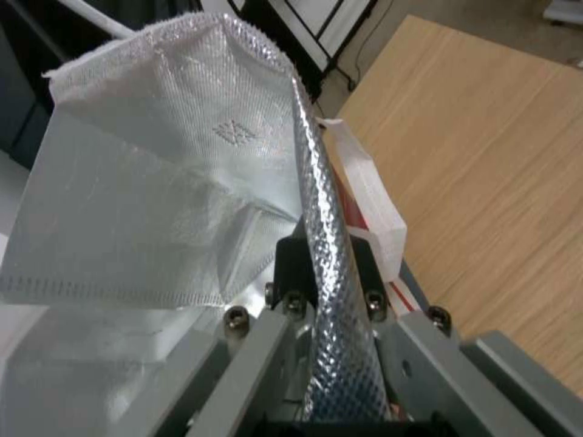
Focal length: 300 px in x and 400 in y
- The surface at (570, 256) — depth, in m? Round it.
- From where the picture was taken, the surface at (570, 256) is about 0.25 m away.
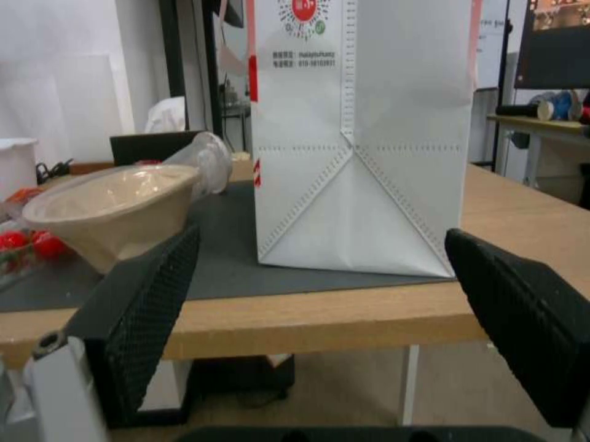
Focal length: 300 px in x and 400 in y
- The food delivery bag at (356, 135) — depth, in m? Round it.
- From where the picture was taken, the food delivery bag at (356, 135) is about 0.26 m away.
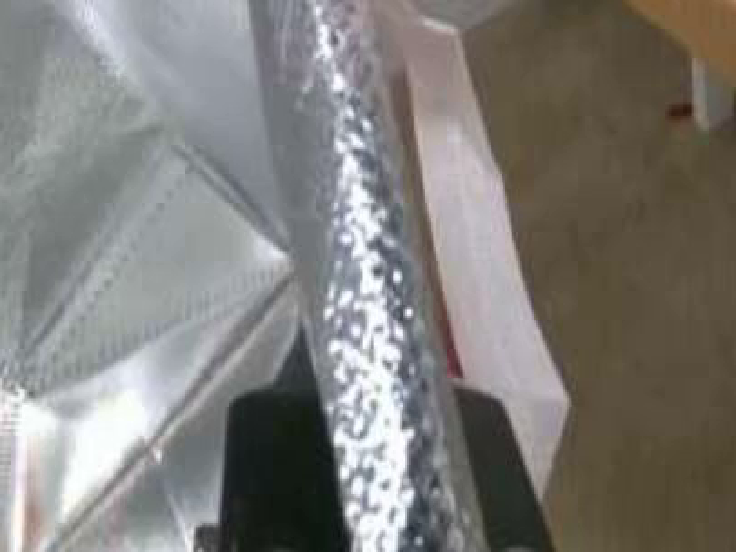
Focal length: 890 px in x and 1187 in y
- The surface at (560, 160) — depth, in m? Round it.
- From where the picture was taken, the surface at (560, 160) is about 1.35 m away.
